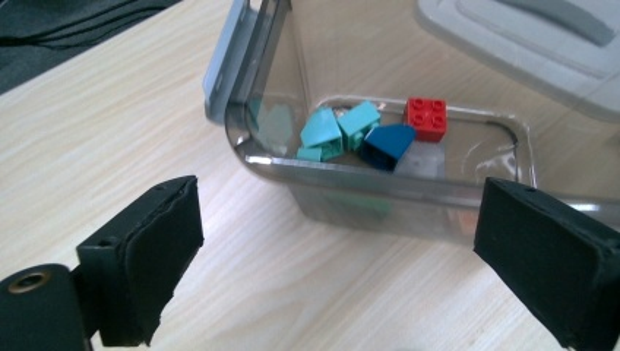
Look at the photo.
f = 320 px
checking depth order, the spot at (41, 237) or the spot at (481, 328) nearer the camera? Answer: The spot at (481, 328).
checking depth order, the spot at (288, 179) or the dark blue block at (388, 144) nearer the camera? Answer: The spot at (288, 179).
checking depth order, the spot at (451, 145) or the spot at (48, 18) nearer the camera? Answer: The spot at (451, 145).
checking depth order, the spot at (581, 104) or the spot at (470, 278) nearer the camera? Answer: The spot at (470, 278).
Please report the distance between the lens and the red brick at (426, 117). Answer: 269mm.
